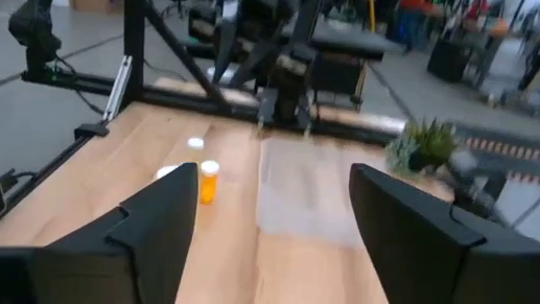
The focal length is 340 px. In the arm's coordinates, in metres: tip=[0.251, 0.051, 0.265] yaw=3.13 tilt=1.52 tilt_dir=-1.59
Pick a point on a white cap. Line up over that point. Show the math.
White cap: at (210, 167)
Where the gripper would land: below the image
Gap right in the image ≈ -0.035 m
Gap up in the image ≈ 0.335 m
Image right, in the arm's axes = (cos(yaw), sin(yaw)) = (cos(3.13), sin(3.13)) = (-1.000, 0.012)
Image up, in the arm's axes = (-sin(yaw), cos(yaw)) = (-0.012, -1.000)
Move = gap right * image right + gap up * image up = -0.035 * (-1.000, 0.012) + 0.335 * (-0.012, -1.000) = (0.031, -0.335) m
Target = tip + move = (0.251, 0.051) + (0.031, -0.335) = (0.282, -0.284) m
Distance to move = sqrt(0.031^2 + (-0.335)^2) = 0.336 m
Lined up to begin with (within 0.02 m)? 0.336 >= 0.02, so no
